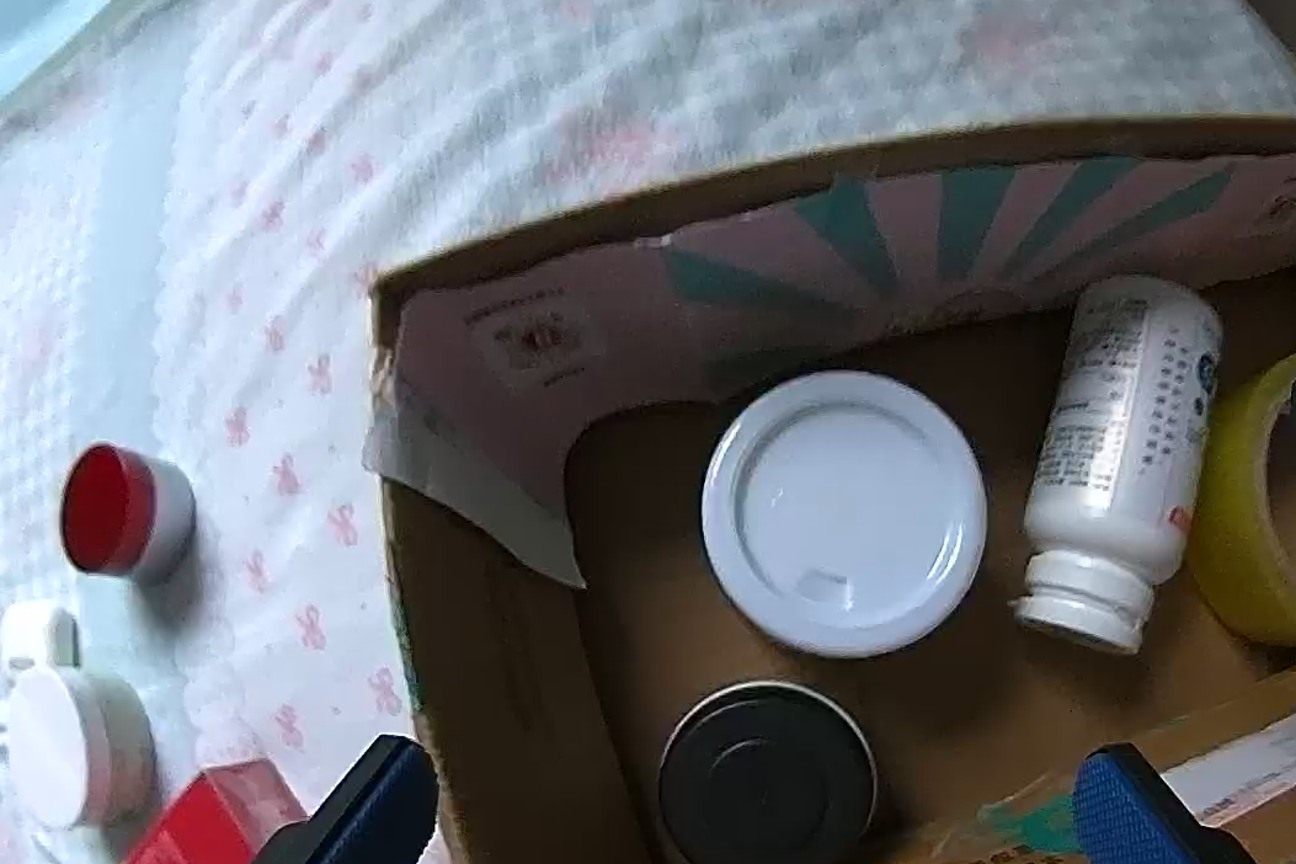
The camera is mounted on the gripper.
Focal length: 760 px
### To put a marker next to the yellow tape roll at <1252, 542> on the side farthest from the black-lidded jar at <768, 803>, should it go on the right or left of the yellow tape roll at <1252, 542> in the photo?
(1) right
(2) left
(1)

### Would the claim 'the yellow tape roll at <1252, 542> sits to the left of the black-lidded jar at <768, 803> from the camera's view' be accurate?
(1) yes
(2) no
(2)

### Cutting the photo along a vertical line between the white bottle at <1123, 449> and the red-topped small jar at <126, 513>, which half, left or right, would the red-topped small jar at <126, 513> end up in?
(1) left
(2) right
(1)

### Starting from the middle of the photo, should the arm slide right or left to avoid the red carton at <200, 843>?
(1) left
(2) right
(2)

